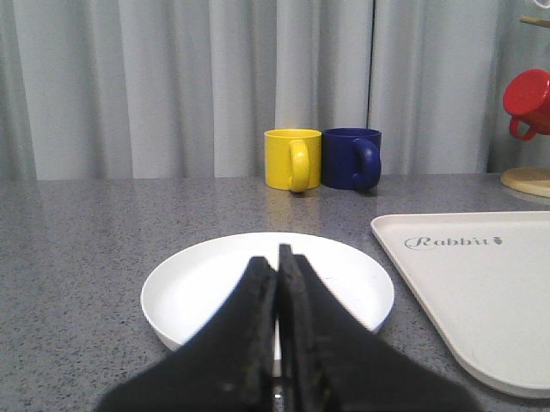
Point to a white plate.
(207, 283)
